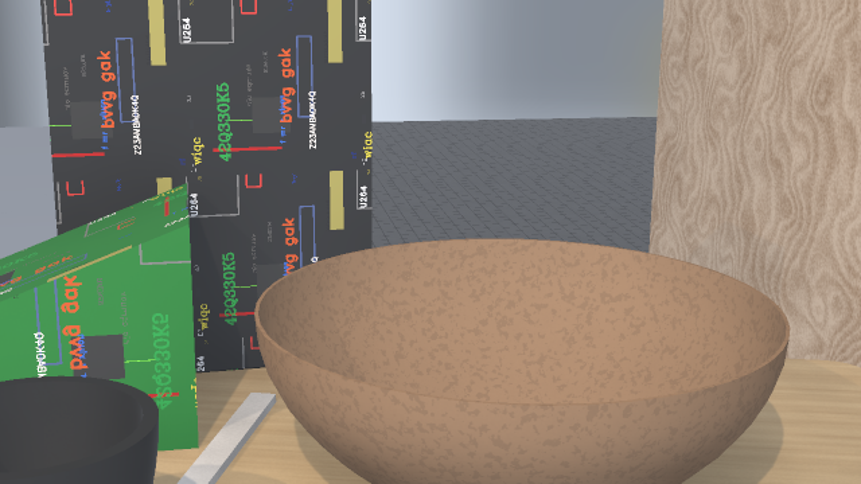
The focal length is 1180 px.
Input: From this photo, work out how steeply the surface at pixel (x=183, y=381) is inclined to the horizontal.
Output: Around 90°
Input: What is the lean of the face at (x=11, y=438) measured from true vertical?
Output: Around 11°
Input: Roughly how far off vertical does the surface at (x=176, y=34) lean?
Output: Around 0°
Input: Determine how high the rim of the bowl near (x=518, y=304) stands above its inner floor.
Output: Around 51 mm
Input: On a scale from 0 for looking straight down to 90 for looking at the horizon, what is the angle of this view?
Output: Around 75°
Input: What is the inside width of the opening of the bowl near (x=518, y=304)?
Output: Around 153 mm
